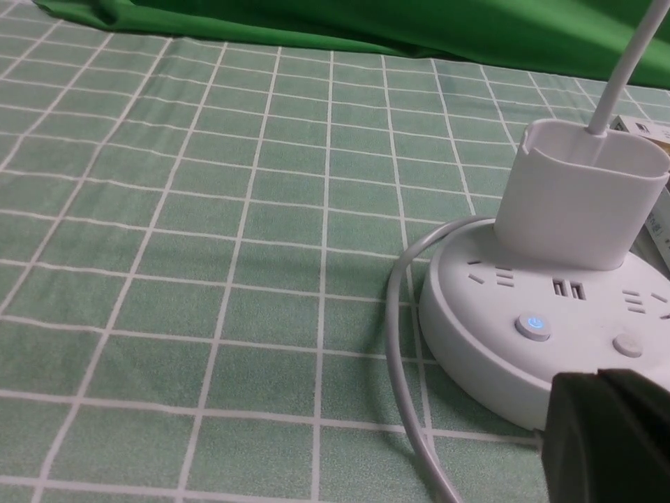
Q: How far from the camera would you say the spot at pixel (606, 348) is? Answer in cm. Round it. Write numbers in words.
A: twenty-eight centimetres
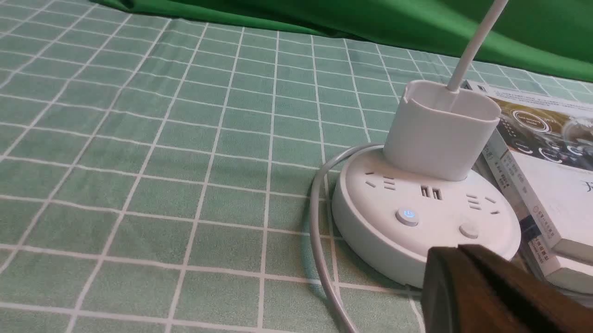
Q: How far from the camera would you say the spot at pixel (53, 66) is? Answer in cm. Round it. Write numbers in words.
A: forty-four centimetres
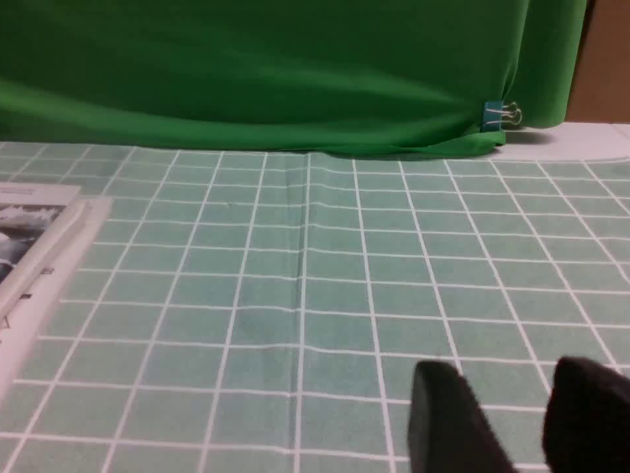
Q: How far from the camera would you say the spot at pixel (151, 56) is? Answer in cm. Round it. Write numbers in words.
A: sixty centimetres
